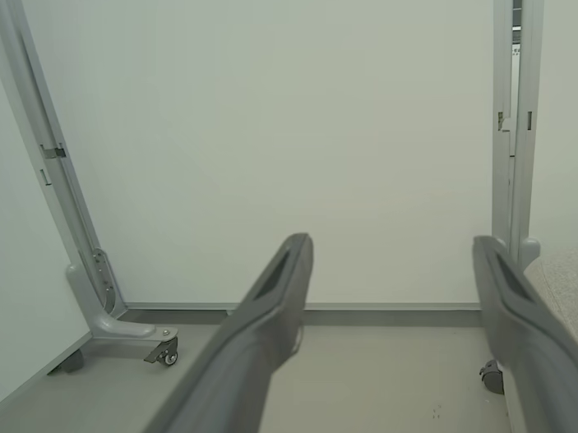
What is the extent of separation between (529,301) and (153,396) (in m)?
0.969

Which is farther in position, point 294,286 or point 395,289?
point 395,289

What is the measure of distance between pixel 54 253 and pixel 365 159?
694 millimetres

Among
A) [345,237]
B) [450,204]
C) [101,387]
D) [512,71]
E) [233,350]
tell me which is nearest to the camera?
[233,350]

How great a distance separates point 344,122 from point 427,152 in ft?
0.583

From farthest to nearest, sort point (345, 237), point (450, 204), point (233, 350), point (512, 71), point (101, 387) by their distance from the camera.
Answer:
1. point (101, 387)
2. point (345, 237)
3. point (450, 204)
4. point (512, 71)
5. point (233, 350)

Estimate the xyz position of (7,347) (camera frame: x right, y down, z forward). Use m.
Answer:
(-0.529, 0.252, 0.883)

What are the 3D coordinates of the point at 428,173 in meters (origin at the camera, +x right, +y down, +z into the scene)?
(0.282, -0.087, 0.783)

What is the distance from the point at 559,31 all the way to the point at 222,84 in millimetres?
647

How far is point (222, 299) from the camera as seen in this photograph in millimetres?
1067

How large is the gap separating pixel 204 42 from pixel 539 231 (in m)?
0.776

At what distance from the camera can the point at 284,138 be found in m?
0.859

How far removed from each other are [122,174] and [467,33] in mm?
807

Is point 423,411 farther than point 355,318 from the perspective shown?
No

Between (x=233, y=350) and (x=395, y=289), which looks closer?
(x=233, y=350)

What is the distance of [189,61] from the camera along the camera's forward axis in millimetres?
865

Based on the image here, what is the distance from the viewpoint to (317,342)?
0.961m

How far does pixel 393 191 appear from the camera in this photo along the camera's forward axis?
2.692 ft

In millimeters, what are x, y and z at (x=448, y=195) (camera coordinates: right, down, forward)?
(325, -42, 785)

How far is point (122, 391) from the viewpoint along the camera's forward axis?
96.1 cm

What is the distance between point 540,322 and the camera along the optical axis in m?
0.069

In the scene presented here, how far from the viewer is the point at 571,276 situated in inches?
17.00

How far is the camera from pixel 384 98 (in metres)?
0.761
